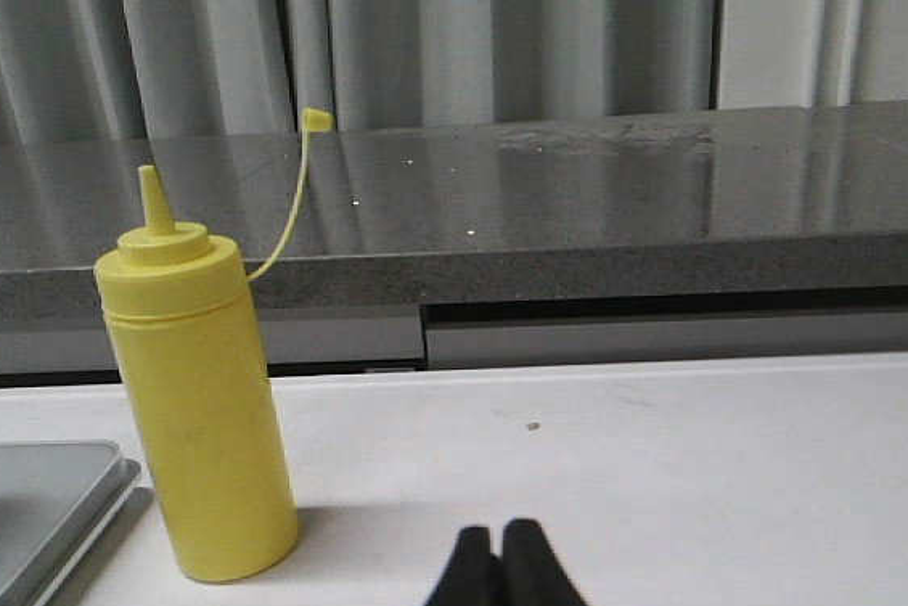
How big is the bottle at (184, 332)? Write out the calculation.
True size ≈ 19.0 cm
Endpoints: (141, 168), (248, 574)
Size in pixels = √((248 − 141)² + (574 − 168)²) = 420 px
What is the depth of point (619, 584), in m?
0.380
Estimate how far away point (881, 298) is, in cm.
59.3
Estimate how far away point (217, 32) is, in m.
1.097
